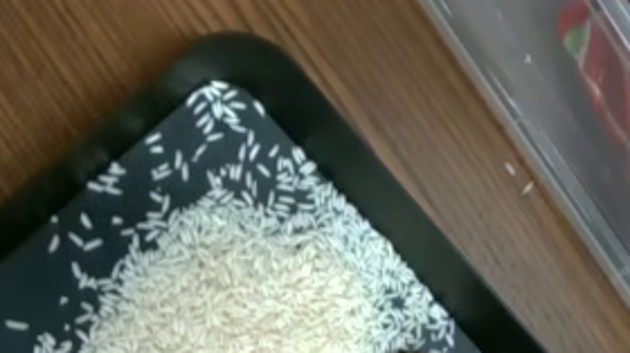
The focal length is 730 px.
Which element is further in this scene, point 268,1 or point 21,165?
point 268,1

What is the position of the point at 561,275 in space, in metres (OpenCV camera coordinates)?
(0.110, 0.044, 0.316)

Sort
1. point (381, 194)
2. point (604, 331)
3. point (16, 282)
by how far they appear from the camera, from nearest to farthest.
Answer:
point (16, 282)
point (381, 194)
point (604, 331)

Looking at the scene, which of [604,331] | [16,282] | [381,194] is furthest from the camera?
[604,331]

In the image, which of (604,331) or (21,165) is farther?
(604,331)

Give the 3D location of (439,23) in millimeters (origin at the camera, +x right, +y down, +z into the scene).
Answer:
(53, -65, 309)

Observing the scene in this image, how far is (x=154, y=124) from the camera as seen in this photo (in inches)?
11.04

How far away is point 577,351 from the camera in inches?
12.41

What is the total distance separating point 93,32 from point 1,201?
0.228 feet

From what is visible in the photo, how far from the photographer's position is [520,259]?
31.2 cm

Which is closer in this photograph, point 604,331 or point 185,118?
point 185,118

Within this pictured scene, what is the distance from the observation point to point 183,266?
278 mm

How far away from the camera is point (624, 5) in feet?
0.704

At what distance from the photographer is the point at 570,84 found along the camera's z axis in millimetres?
302

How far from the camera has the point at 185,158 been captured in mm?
282

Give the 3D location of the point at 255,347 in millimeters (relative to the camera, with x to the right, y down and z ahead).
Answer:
(-22, 66, 281)

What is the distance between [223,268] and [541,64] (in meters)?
0.156

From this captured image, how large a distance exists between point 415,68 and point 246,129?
0.076 m

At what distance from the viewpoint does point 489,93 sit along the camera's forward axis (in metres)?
0.311

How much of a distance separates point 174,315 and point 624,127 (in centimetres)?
19.1

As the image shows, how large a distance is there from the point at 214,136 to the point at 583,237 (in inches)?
6.60

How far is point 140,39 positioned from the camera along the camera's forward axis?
283 millimetres

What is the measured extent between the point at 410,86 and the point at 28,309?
170 mm
